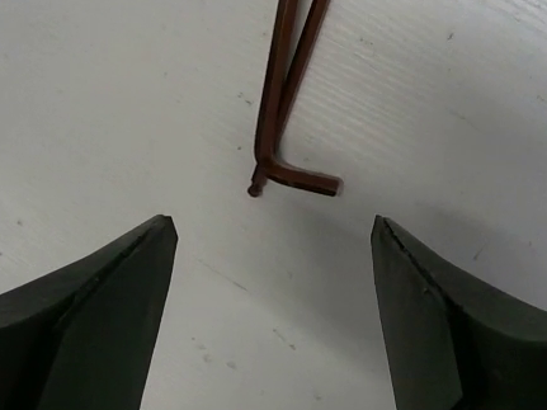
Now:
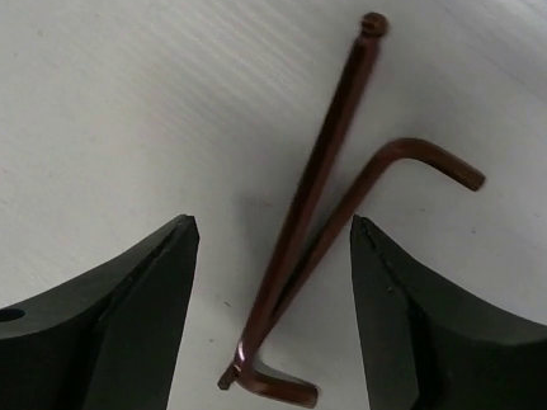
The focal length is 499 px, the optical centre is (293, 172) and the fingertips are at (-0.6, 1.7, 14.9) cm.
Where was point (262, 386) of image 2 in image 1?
[285, 176]
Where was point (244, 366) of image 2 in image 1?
[268, 167]
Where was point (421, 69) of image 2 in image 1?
out of view
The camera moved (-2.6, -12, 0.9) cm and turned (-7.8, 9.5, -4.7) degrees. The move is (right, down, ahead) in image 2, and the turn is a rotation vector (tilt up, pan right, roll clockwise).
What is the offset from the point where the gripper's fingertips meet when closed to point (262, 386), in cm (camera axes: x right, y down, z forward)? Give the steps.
Match in image 1: (285, 176)
Lens distortion: small
Without the rotation = (285, 176) rotated by (7.8, -9.5, 4.7) degrees = (203, 103)
Parallax in y = 103 - 386 = -283 px
Pixels from centre = 103 - 172 = -69 px
Depth = (focal length * move down - pixels from centre * move ahead) / parallax = (499 * (-12) - (-69) * 0.9) / (-283) = (-5988 - (-62.1)) / (-283) = -5925.9 / (-283) = 20.9 cm
Right of the camera = (x - centre x) * depth / focal length = (262 - 293) * 20.9 / 499 = -1.3 cm
Down from the camera = (y - centre y) * depth / focal length = (386 - 172) * 20.9 / 499 = 9.0 cm
From the fingertips = (right, down, depth) - fingertips = (-1.3, 9.0, 20.9) - (-0.6, 1.7, 14.9) = (-0.7, 7.3, 6.0) cm
Is that point where the fingertips would close? no
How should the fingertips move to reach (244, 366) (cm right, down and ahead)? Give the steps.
Match in image 1: (268, 167)
Lens distortion: small
Without the rotation = (268, 167) rotated by (7.8, -9.5, 4.7) degrees = (186, 92)
Parallax in y = 92 - 366 = -274 px
Pixels from centre = 92 - 172 = -80 px
Depth = (focal length * move down - pixels from centre * move ahead) / parallax = (499 * (-12) - (-80) * 0.9) / (-274) = (-5988 - (-72)) / (-274) = -5916 / (-274) = 21.6 cm
Right of the camera = (x - centre x) * depth / focal length = (244 - 293) * 21.6 / 499 = -2.1 cm
Down from the camera = (y - centre y) * depth / focal length = (366 - 172) * 21.6 / 499 = 8.4 cm
From the fingertips = (right, down, depth) - fingertips = (-2.1, 8.4, 21.6) - (-0.6, 1.7, 14.9) = (-1.5, 6.7, 6.7) cm
Is that point where the fingertips would close? no
